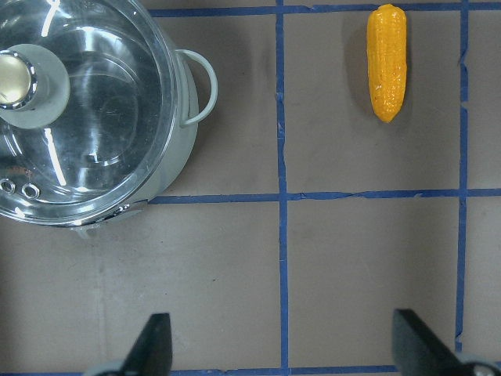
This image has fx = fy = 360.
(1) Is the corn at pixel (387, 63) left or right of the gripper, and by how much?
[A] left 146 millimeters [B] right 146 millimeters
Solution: B
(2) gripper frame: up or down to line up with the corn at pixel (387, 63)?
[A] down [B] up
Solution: B
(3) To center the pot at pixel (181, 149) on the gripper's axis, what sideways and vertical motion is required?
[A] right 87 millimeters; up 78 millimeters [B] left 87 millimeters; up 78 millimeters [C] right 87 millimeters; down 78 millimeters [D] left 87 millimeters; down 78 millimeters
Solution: B
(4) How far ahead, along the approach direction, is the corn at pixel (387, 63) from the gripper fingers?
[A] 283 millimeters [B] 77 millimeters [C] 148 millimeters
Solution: A
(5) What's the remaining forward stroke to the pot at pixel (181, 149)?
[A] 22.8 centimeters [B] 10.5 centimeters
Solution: A
